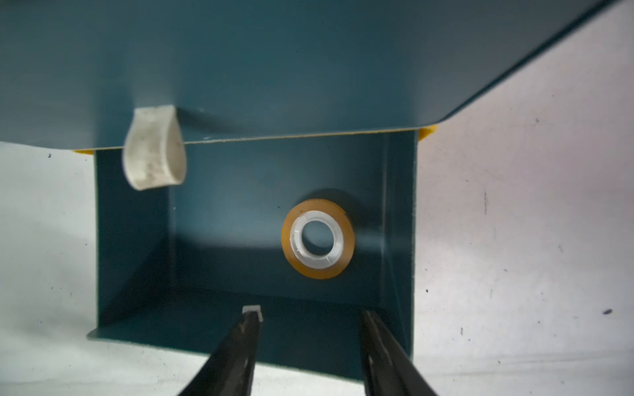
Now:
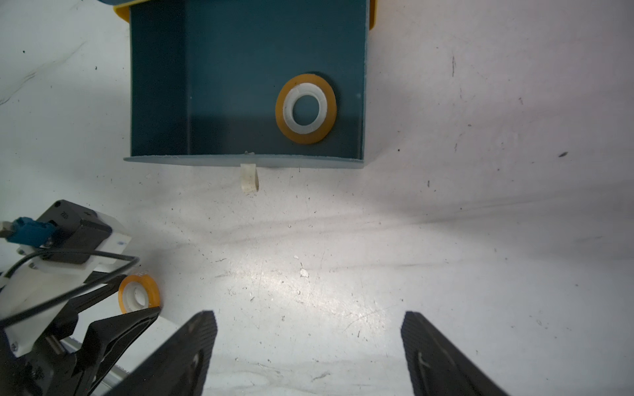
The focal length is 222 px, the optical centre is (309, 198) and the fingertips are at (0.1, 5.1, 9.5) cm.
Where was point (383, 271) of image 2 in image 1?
out of view
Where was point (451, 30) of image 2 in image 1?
[482, 164]
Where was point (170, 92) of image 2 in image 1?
[148, 215]
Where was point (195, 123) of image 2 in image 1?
[180, 241]
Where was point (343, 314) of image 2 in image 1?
out of view
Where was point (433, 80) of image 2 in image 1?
[464, 216]
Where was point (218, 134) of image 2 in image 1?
[209, 260]
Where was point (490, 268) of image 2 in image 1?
out of view
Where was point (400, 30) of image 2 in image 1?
[425, 156]
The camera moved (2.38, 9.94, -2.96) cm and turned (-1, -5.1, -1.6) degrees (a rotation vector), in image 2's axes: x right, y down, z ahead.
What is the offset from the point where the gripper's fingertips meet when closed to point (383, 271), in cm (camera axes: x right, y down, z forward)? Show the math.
Same point in image 1: out of view, so can't triangulate
Depth ≈ 18.8 cm
Right of the camera ≈ 6.3 cm
Down from the camera ≈ 5.8 cm
Offset = (right, down, depth) - fingertips = (6.3, 5.8, 18.8) - (0.1, 5.1, 9.5) = (6.2, 0.7, 9.3) cm
Would the fingertips close on that exact spot? no
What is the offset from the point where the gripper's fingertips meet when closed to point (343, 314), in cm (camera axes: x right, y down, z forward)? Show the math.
Same point in image 1: out of view, so can't triangulate
Depth ≈ 19.8 cm
Right of the camera ≈ 3.1 cm
Down from the camera ≈ 9.7 cm
Offset = (right, down, depth) - fingertips = (3.1, 9.7, 19.8) - (0.1, 5.1, 9.5) = (3.0, 4.6, 10.3) cm
Would the fingertips close on that exact spot? no
